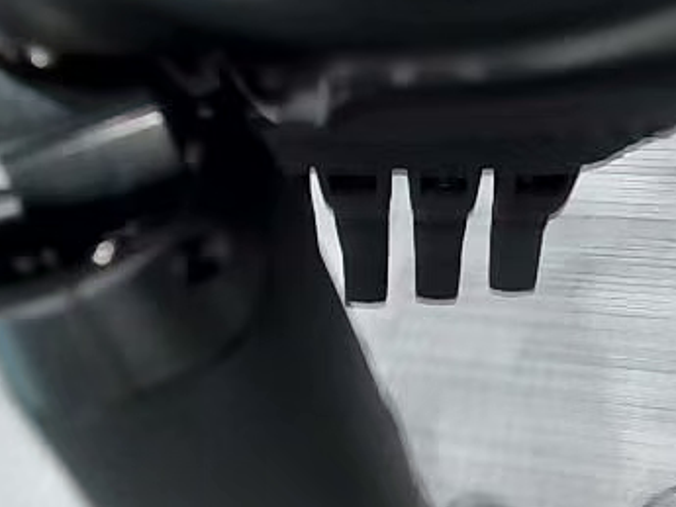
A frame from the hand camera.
Need depth of the point at (267, 470) from the camera.
6.6 cm
what's the real distance the point at (565, 380) to the point at (310, 498)
56.0 cm
What depth does the camera see the point at (565, 380) at?
57.1 cm
Along the viewing direction, how far away is the point at (336, 400)?
6.8 cm
